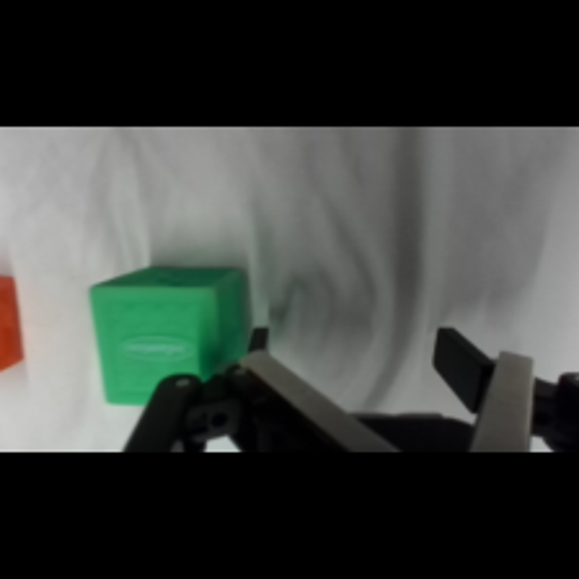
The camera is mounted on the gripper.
pixel (378,177) vs pixel (285,386) closest	pixel (285,386)
farther-by pixel (345,192) vs pixel (445,378) (mm)	22
pixel (231,290) vs pixel (122,438) farther	pixel (122,438)
pixel (365,189) camera range (mm)	157
direct distance pixel (378,177)–pixel (445,378) (mm)	100
d(pixel (285,386), pixel (122,438)) (mm)	162
straight-line distance pixel (345,192) to pixel (365,189) (mm)	10
